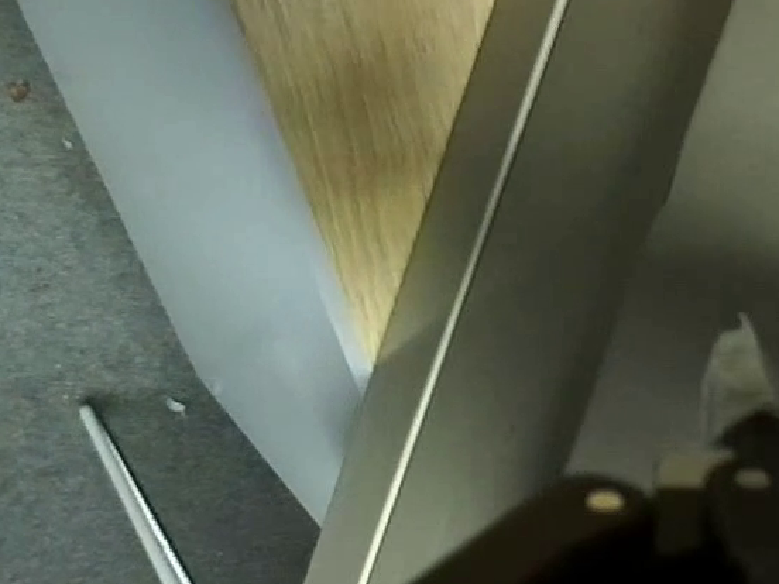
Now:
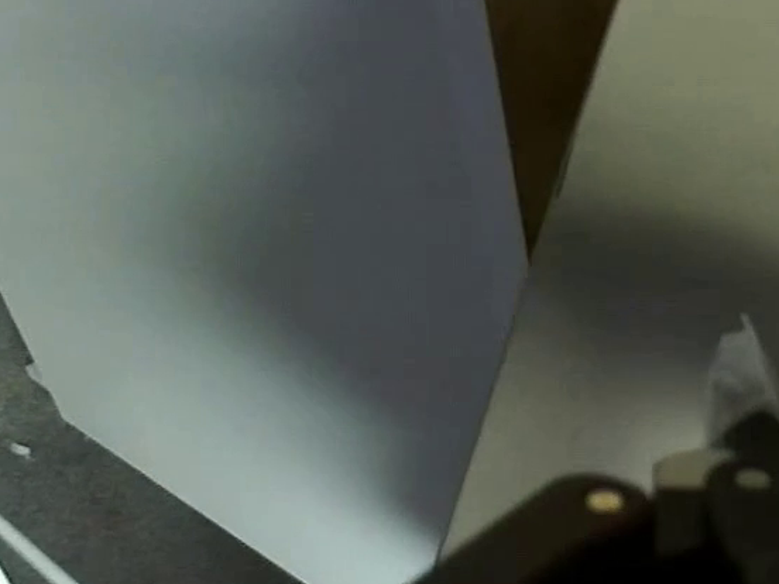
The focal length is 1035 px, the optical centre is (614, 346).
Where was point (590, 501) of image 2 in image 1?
on the gripper
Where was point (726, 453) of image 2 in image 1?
on the gripper
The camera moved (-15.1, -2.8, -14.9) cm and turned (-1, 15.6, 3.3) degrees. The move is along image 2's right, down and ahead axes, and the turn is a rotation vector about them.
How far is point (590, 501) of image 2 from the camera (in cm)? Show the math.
Same point in image 1: it moves with the camera, so can't triangulate
Depth: about 11.9 cm
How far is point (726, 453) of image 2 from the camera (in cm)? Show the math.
Same point in image 1: it moves with the camera, so can't triangulate
Depth: about 13.9 cm
